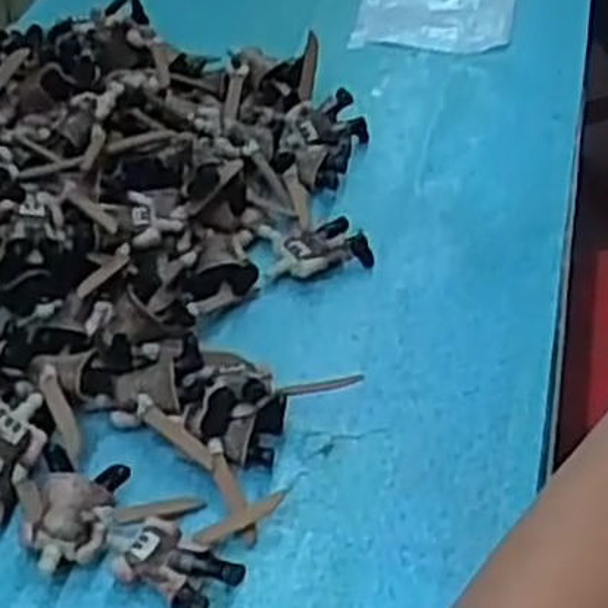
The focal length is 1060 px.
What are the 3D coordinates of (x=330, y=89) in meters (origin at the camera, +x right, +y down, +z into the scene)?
(0.019, -0.153, 0.755)

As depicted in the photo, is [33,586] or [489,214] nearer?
[33,586]

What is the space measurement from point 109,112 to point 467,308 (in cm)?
23.6

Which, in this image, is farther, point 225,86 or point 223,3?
point 223,3

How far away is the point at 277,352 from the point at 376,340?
5.4cm

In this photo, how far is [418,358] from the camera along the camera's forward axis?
0.559m

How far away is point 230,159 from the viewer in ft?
2.001

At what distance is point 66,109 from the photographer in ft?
2.069

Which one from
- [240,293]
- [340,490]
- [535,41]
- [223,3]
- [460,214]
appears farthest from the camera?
[223,3]

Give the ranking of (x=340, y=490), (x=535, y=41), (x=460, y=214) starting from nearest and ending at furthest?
1. (x=340, y=490)
2. (x=460, y=214)
3. (x=535, y=41)

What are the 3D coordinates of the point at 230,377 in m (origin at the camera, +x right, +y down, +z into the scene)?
(-0.036, 0.036, 0.510)

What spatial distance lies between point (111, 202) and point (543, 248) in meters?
0.255

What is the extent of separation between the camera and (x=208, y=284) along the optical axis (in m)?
0.579

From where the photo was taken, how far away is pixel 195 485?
1.618 ft

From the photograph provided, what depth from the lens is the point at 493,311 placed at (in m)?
0.590

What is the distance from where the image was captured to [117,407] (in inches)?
20.16

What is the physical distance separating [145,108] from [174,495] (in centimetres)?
26.2

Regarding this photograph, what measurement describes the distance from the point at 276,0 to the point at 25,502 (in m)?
0.690

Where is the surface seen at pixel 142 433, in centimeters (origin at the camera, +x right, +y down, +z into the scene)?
(-7.8, 6.3, 51.0)

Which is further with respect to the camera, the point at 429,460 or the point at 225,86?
the point at 225,86

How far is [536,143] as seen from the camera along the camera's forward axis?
718 millimetres

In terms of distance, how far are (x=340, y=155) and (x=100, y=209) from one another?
17.2 centimetres

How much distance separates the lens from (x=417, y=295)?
0.599 meters
